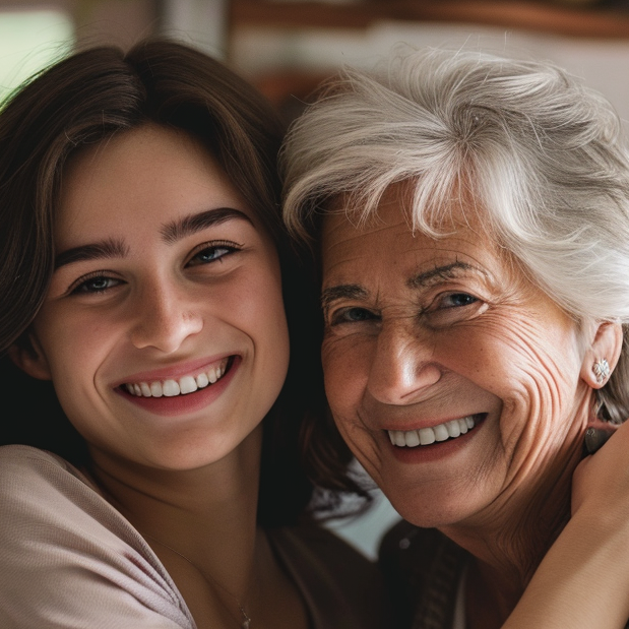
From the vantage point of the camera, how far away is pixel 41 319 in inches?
56.0

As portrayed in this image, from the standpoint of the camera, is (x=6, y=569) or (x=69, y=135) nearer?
(x=6, y=569)

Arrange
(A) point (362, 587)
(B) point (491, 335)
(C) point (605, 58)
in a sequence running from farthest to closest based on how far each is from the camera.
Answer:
(C) point (605, 58)
(A) point (362, 587)
(B) point (491, 335)

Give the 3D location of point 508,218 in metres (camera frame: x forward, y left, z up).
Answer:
(1.34, -0.24, 0.12)

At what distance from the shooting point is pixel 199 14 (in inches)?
136

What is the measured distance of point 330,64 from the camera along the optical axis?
133 inches

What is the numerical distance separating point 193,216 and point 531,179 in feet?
1.40

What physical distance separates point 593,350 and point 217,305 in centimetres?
50

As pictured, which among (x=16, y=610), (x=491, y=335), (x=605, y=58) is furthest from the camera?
(x=605, y=58)

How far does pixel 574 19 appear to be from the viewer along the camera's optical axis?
3084 mm

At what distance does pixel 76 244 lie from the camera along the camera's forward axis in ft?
4.50

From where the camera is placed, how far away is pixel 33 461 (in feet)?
4.19

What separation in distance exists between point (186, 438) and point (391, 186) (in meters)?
0.41

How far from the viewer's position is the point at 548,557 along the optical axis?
3.97 feet

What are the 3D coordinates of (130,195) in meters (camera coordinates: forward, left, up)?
(1.38, 0.23, 0.15)

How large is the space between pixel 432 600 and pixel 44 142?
851 millimetres

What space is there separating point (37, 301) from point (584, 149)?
72 cm

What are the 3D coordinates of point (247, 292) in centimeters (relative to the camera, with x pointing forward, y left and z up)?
(142, 9, 3)

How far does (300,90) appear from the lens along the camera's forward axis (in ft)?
10.6

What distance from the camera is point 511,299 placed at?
1.35 m

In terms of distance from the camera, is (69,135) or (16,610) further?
(69,135)

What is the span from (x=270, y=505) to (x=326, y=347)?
0.45 m

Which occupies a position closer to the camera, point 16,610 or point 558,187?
point 16,610
